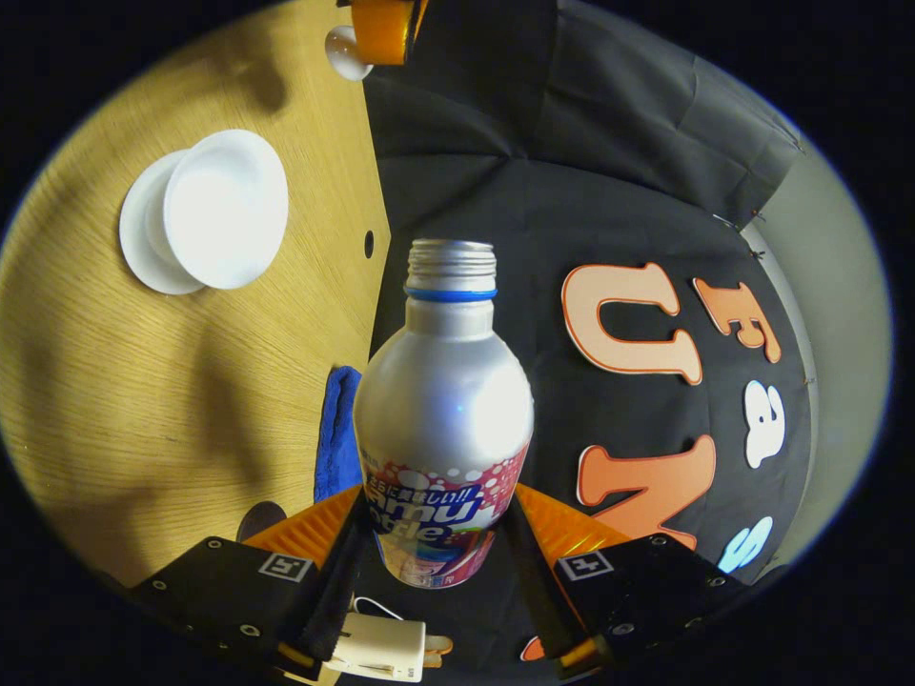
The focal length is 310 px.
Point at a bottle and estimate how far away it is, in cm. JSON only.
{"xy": [445, 396], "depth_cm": 8.4}
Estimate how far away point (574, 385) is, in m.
0.488
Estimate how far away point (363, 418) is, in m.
0.092
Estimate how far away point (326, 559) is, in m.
0.074
